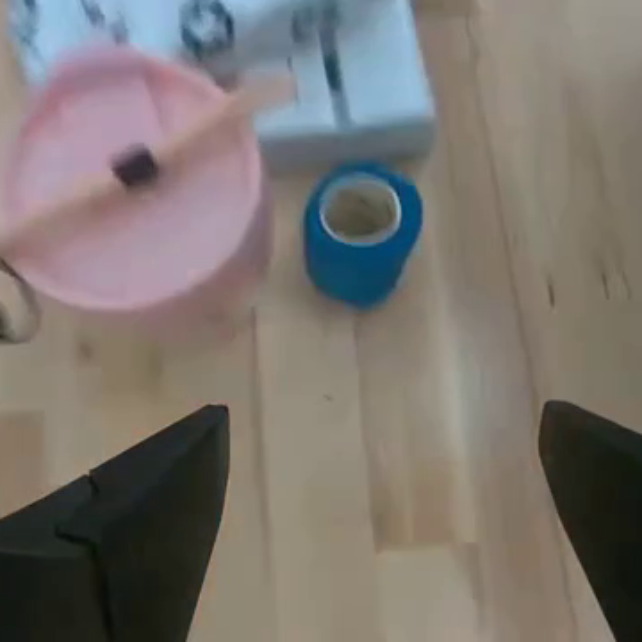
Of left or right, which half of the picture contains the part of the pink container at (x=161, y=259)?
Left
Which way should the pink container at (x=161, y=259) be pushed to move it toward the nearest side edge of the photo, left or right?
Left
